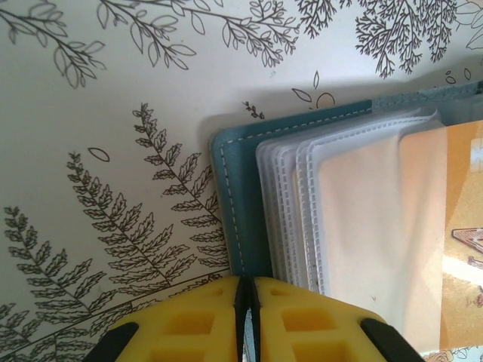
Prompt: Side offset from my fingertips to the card holder at x=234, y=204? Give it in millimetres.
Response: 5 to the left

Prompt: If I want the jaws centered on the card holder at x=234, y=204 vertically in the wrist view, how far up or down do I go? Give it in millimetres.
Response: 29 up

